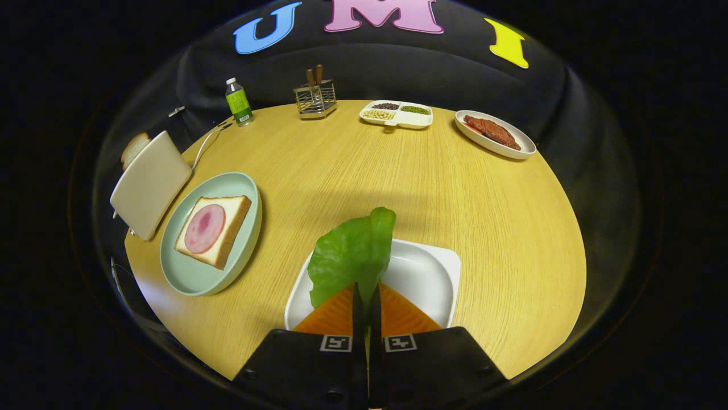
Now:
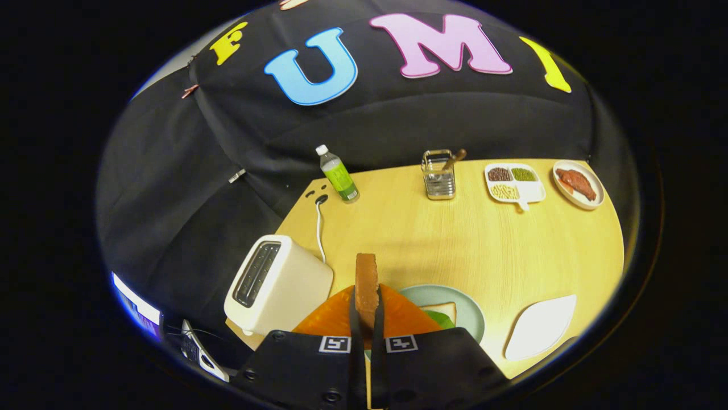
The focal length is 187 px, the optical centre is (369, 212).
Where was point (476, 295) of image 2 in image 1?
[279, 197]
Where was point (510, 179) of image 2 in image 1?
[394, 109]
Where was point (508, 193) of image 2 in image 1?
[380, 115]
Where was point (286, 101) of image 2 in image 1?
[234, 52]
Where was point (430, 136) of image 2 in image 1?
[335, 75]
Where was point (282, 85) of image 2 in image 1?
[237, 41]
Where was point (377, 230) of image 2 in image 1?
[242, 144]
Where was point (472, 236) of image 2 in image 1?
[312, 145]
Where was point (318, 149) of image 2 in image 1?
[228, 80]
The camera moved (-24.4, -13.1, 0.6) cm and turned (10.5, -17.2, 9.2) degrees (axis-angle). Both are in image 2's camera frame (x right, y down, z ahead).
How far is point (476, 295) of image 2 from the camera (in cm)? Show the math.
Same point in image 1: (279, 197)
Lens distortion: too large to triangulate
Estimated depth ≈ 26.1 cm
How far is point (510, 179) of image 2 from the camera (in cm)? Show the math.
Same point in image 1: (394, 109)
Lens distortion: too large to triangulate
Estimated depth ≈ 39.5 cm
